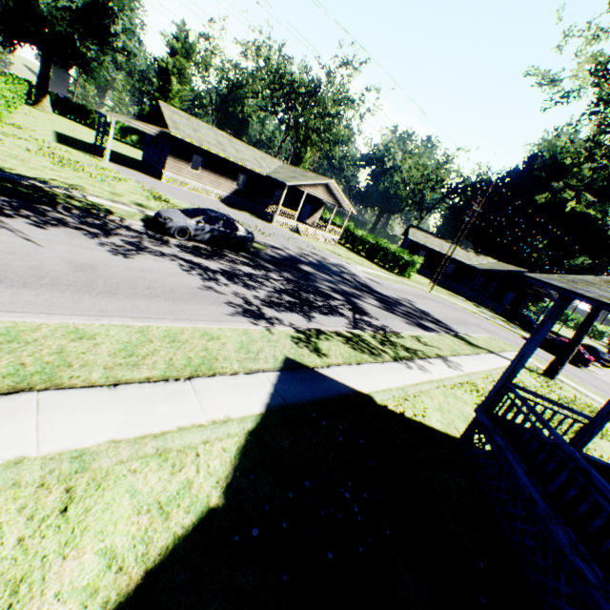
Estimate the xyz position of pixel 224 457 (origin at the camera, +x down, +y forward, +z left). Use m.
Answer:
(2.43, 4.85, 1.28)

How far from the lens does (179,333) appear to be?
7.31 metres

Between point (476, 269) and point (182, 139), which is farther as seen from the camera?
point (476, 269)

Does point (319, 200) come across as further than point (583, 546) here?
Yes

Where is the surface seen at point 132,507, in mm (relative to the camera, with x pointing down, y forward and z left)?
(2473, 3725, 2113)

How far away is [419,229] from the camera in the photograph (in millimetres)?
51750

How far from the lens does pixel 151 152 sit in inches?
1299

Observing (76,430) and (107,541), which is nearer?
(107,541)

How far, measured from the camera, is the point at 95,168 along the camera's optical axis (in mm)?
22188

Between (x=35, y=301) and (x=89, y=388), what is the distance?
306 cm

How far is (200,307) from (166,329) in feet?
6.60

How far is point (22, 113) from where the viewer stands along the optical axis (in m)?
34.2

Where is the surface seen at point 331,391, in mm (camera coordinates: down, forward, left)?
(2161, 7641, -657)

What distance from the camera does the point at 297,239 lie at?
99.1 feet

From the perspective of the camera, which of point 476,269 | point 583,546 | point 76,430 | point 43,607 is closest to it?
point 43,607

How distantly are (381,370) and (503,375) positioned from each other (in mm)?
3475

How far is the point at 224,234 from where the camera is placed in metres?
15.5

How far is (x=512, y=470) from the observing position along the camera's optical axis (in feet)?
19.5

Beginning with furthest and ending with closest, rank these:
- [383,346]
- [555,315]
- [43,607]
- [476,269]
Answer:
1. [476,269]
2. [383,346]
3. [555,315]
4. [43,607]

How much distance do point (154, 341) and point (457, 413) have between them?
8.95m

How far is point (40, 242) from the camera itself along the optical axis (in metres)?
8.85

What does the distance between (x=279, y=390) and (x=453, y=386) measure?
25.2 ft

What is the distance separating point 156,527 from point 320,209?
41169 millimetres
